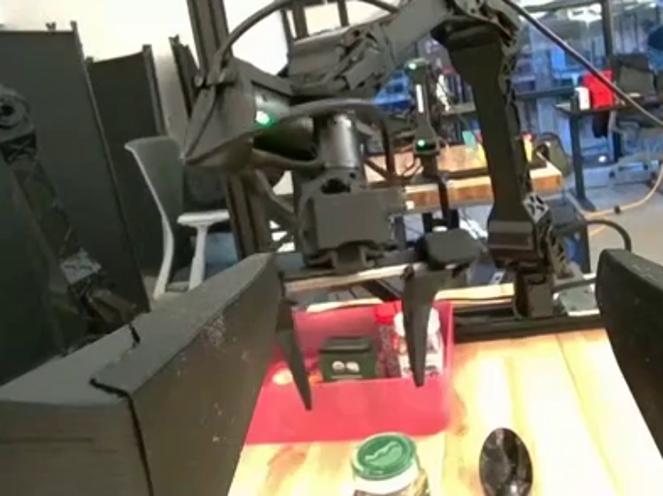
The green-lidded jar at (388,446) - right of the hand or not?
no
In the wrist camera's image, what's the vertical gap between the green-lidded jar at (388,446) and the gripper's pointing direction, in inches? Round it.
down 9 inches
